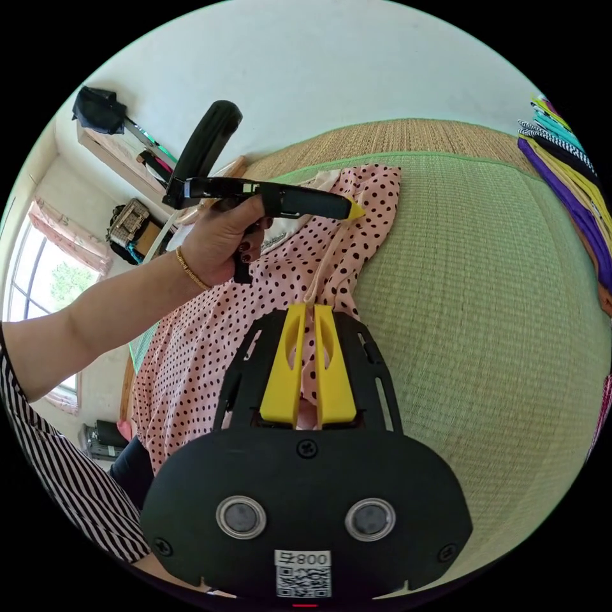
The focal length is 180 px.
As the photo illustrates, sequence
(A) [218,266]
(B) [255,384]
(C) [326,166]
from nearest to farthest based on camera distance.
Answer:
(B) [255,384], (A) [218,266], (C) [326,166]

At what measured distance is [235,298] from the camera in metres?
0.311

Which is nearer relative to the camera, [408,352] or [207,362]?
[408,352]

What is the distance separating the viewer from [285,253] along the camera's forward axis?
28.7 centimetres

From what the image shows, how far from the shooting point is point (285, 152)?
55.6 centimetres

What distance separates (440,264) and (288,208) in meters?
0.180

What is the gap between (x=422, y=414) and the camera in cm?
13.0

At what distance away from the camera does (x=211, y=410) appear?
0.239 meters

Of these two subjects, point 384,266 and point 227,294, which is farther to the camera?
point 227,294

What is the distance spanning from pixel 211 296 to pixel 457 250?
17.12 inches

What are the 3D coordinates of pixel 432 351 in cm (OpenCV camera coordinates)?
(12.0, 3.8, 14.7)

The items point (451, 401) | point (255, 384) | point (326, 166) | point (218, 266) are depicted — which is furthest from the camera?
point (326, 166)

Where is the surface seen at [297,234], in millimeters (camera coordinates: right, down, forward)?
(-18, -134, 293)

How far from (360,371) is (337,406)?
20 mm

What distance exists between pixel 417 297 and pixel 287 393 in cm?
17.1

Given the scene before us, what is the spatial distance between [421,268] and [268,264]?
8.49 inches

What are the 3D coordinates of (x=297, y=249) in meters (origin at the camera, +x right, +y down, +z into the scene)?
(-0.017, -0.102, 0.282)

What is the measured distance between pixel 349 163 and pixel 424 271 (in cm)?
32.6

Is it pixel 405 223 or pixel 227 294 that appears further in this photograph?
pixel 227 294

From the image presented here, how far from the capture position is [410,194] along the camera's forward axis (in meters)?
0.219

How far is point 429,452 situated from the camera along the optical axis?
41 mm

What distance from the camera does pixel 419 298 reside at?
0.559 ft

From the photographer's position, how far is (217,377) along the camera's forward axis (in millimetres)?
255
